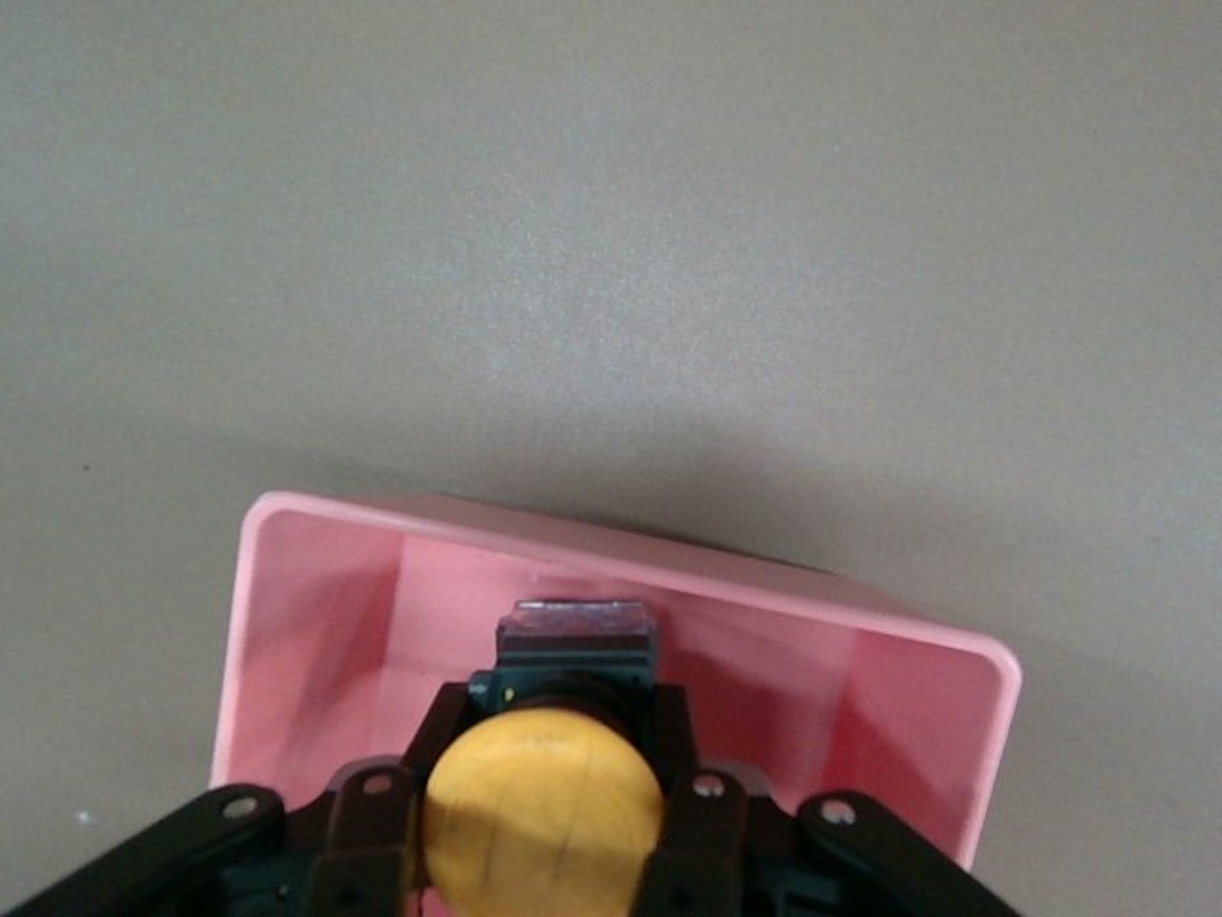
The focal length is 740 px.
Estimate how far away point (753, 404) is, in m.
0.20
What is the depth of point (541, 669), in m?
0.15
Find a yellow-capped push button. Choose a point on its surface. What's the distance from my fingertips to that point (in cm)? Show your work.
Where the fingertips would meet: at (567, 730), depth ≈ 16.4 cm
Yellow-capped push button: at (541, 797), depth ≈ 11.5 cm
Forward = object depth − fingertip depth = 11.5 − 16.4 = -4.9 cm
Right of the fingertips ≈ -0.1 cm
Down from the fingertips ≈ -0.7 cm
Straight-line distance = √(forward² + right² + down²) = √((-4.9)² + (-0.1)² + (-0.7)²) = 5.0 cm
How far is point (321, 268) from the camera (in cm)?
20.4
